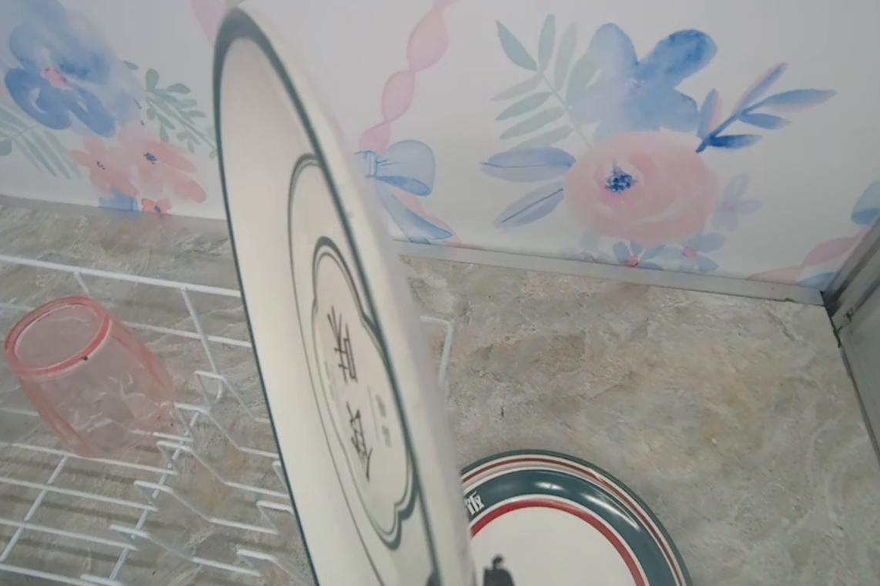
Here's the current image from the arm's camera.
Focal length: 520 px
Which one's further back, the pink tumbler near 101,392 or the plate near 354,395? Reply in plain English.
Answer:
I think the pink tumbler.
Length of the pink tumbler near 101,392? Use centimetres. A rough figure will do. Reply in plain English.
Answer:
My estimate is 12 cm.
Tell me how far into the scene the dish rack near 142,553 sits, measured from the camera. Use centimetres. A rough figure will do. Reply in plain English.
Answer:
I'd estimate 38 cm.
